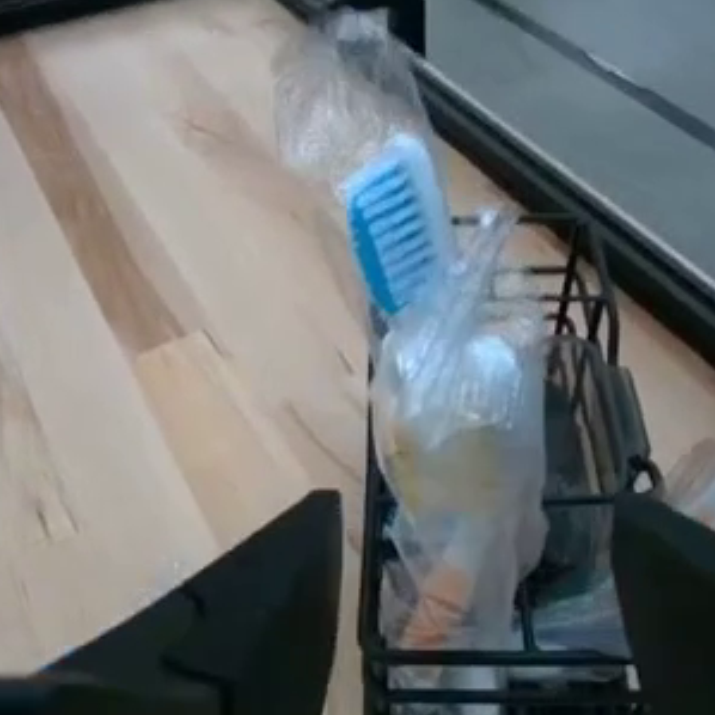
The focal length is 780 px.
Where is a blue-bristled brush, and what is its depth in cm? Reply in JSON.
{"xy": [395, 204], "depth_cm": 12.9}
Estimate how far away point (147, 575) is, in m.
0.286
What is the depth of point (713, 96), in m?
2.225
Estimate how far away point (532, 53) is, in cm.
238.8
